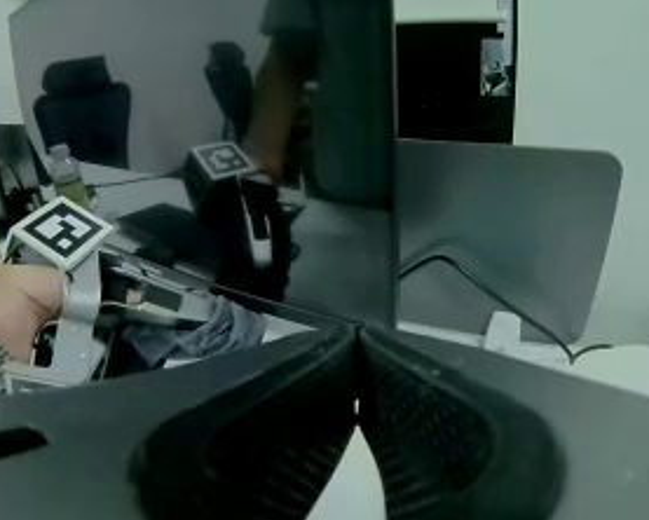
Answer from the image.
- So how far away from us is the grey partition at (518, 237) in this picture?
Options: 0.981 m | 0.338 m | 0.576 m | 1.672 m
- 0.338 m
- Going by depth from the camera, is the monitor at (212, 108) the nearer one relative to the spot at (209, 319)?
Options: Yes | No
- Yes
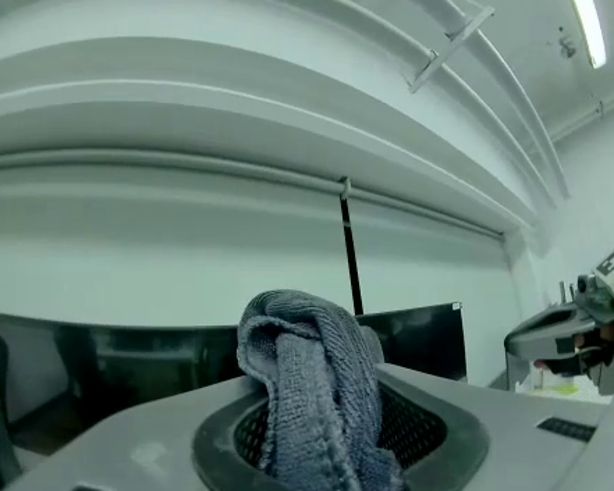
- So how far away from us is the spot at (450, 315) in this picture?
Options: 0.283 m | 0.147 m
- 0.283 m
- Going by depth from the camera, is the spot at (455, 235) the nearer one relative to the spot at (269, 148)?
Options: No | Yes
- No
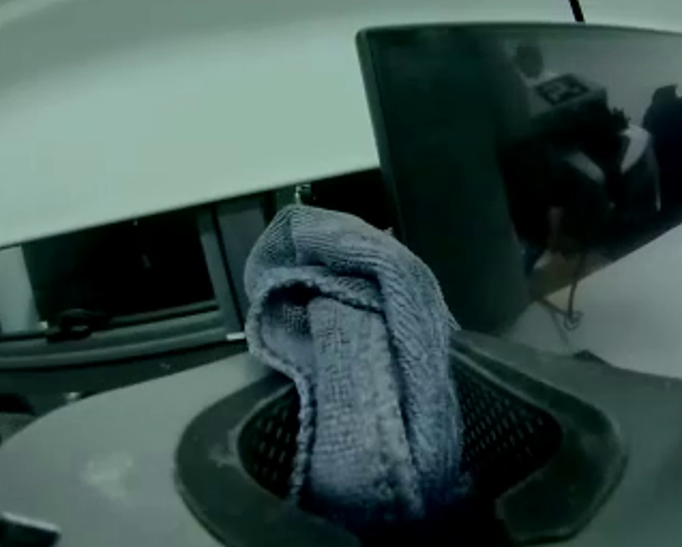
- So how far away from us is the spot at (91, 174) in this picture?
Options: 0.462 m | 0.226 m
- 0.462 m
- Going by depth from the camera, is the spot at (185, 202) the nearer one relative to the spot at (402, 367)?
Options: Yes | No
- No
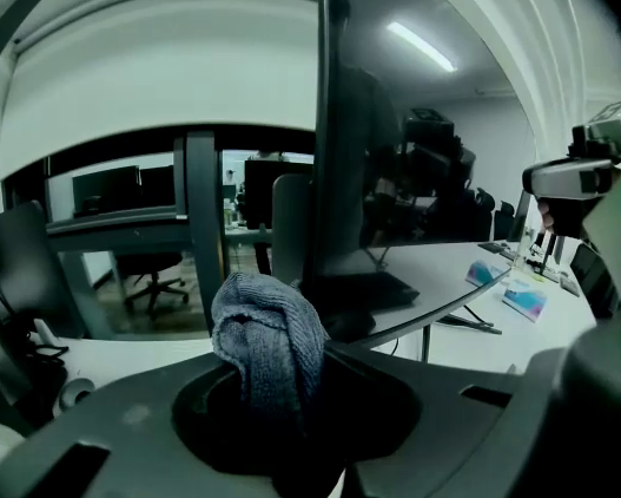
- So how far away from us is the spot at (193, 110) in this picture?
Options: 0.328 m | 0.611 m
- 0.328 m
